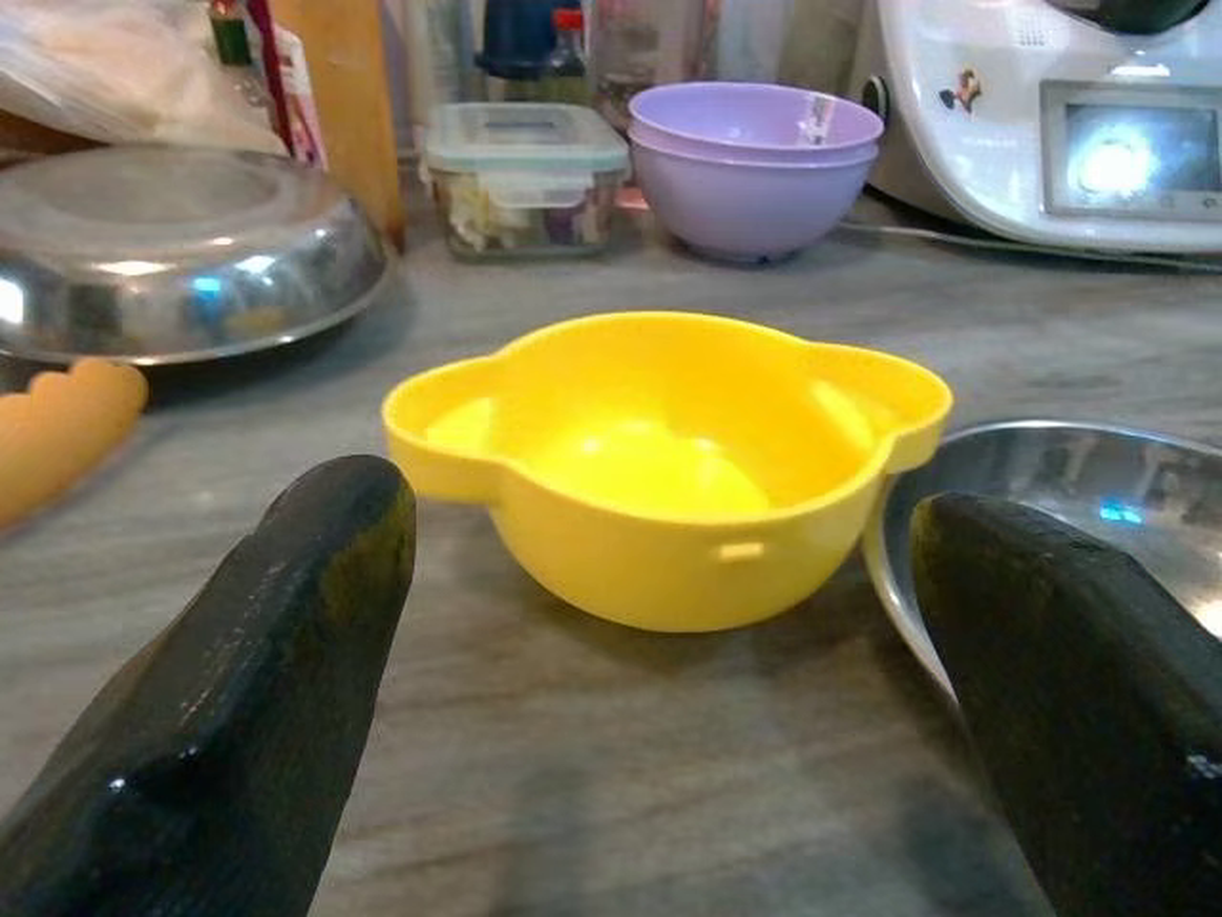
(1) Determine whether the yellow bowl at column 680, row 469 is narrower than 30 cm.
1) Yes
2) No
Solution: 1
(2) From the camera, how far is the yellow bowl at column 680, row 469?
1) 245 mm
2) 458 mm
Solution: 1
